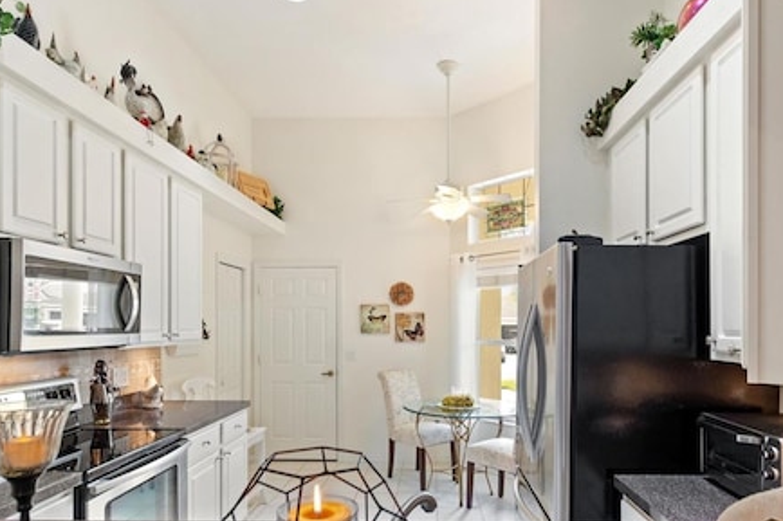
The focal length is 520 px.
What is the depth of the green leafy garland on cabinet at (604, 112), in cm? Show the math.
Edges: (628, 78), (592, 138)
Real span ≈ 36.4 cm
Span in pixels = sqrt((628 - 592)^2 + (138 - 78)^2) = 70 px
Distance = focal length * real span / span in pixels = 520 * 36.4 / 70 = 270.4 cm
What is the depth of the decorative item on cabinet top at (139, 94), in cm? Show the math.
Edges: (122, 64), (162, 123)
Real span ≈ 39.4 cm
Span in pixels = sqrt((162 - 122)^2 + (123 - 64)^2) = 71 px
Distance = focal length * real span / span in pixels = 520 * 39.4 / 71 = 288.6 cm
